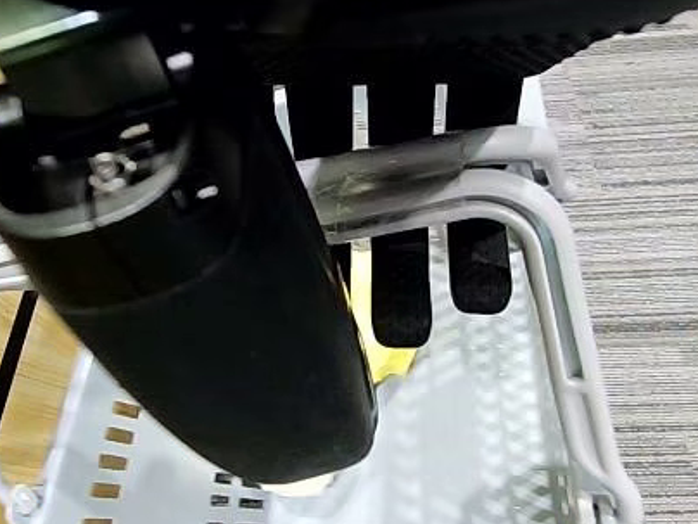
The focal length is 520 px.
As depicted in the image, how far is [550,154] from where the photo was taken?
0.102 meters

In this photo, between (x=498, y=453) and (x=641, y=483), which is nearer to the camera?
(x=498, y=453)

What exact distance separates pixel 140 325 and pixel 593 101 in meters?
0.897

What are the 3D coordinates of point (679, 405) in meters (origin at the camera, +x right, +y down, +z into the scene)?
(0.371, 0.160, 0.584)

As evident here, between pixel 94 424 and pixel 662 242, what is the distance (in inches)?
27.29

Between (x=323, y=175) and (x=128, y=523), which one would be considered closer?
(x=323, y=175)

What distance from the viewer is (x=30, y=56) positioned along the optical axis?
0.054 meters

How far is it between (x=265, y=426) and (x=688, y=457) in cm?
62.5

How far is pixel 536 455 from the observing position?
0.369m

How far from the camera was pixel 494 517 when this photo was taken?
1.173 ft

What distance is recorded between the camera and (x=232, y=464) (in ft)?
0.342

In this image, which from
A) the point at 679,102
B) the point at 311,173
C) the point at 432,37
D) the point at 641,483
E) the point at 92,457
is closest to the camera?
the point at 432,37

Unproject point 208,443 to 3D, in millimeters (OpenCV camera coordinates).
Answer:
(-25, 32, 95)

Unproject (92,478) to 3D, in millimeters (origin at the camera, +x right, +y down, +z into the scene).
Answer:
(-123, 103, 257)

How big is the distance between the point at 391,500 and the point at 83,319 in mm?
356

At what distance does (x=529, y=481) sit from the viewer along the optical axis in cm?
36.2

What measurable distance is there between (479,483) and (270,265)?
0.350m

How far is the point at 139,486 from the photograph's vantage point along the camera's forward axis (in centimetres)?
27.8

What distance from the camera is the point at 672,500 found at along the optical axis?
21.30 inches

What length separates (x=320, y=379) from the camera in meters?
0.090

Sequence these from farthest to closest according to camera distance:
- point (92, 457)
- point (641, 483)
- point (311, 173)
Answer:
1. point (641, 483)
2. point (92, 457)
3. point (311, 173)

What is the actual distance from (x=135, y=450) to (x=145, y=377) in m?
0.230

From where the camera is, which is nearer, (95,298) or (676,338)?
(95,298)
